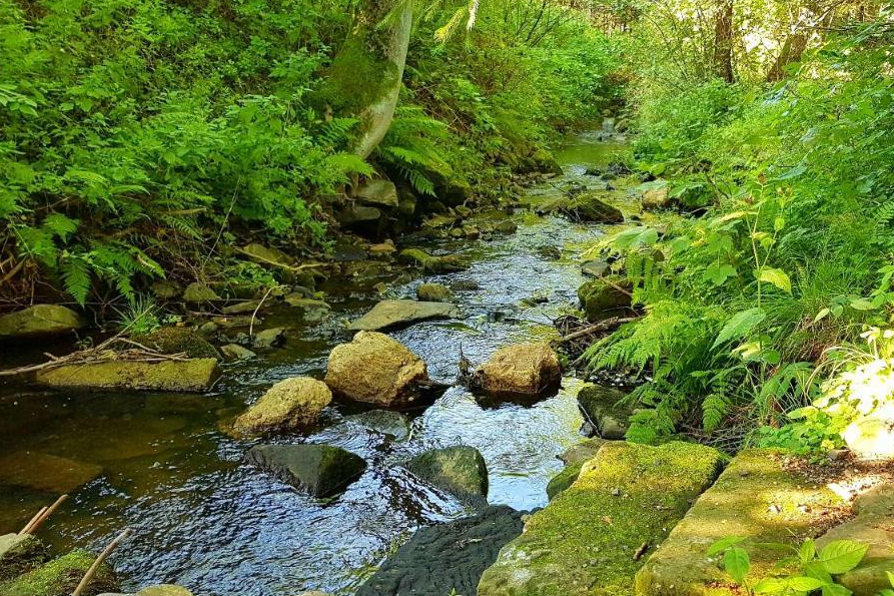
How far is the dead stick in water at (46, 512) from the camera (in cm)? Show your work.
Opposite edges: (22, 535), (64, 493)
Real size: about 27.1 cm
Size in pixels = sqrt((64 - 22)^2 + (535 - 493)^2) = 59 px
Focal length: about 700 px
Distance = focal length * real size / size in pixels = 700 * 27.1 / 59 = 321.5 cm
